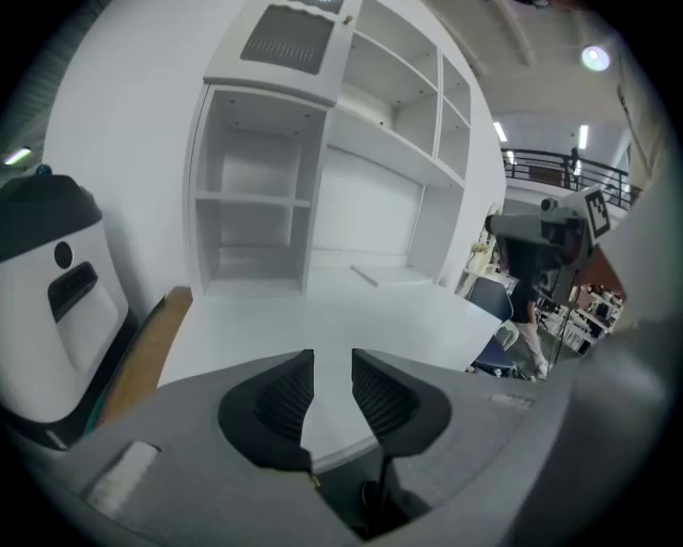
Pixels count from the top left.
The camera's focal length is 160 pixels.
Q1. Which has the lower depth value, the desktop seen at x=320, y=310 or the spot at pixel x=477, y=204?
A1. The desktop seen at x=320, y=310

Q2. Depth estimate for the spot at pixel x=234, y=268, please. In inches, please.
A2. Roughly 19.6 in

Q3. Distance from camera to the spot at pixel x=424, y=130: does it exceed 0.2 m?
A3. Yes

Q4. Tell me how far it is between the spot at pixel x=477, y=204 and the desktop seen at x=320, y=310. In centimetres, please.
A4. Roughly 168.8 cm

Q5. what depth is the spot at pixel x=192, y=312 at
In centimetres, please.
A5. Roughly 27.8 cm

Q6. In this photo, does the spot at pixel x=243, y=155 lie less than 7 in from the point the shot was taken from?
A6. No

